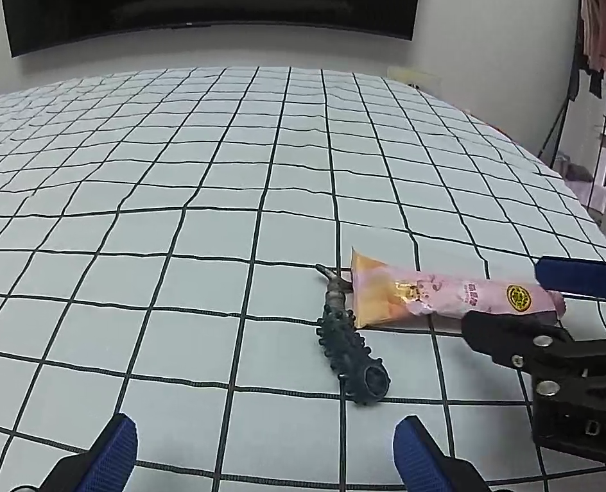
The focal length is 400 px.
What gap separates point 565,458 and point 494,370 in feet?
0.19

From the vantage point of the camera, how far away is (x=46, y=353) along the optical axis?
6.00 inches

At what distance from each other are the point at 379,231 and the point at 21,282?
218 millimetres

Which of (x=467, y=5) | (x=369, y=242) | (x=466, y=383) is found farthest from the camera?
(x=467, y=5)

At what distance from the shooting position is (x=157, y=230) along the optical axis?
0.742 feet

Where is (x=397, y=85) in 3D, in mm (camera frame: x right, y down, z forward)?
(142, -242, 543)

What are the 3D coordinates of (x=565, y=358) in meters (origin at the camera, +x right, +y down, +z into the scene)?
(0.086, 0.031, 0.102)

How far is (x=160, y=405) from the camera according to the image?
0.14 m

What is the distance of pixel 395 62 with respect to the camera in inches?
48.49

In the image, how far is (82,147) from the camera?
1.058 ft

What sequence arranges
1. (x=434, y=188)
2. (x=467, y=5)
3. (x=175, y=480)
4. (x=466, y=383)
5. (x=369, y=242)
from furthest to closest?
(x=467, y=5), (x=434, y=188), (x=369, y=242), (x=466, y=383), (x=175, y=480)

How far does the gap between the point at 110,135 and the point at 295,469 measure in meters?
0.34

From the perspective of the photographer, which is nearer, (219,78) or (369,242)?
(369,242)

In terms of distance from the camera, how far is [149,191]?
0.26 m

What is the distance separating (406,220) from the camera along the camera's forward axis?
25.8 cm

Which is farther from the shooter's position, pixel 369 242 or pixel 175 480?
pixel 369 242

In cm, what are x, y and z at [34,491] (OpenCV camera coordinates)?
(-5.7, 5.0, 5.7)

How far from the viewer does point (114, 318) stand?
0.17 m

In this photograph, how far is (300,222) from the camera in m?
0.24

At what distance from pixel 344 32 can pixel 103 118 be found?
1043mm

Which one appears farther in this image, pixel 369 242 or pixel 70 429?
pixel 369 242

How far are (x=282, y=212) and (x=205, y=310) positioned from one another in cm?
8.8

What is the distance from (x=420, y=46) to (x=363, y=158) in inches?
44.17
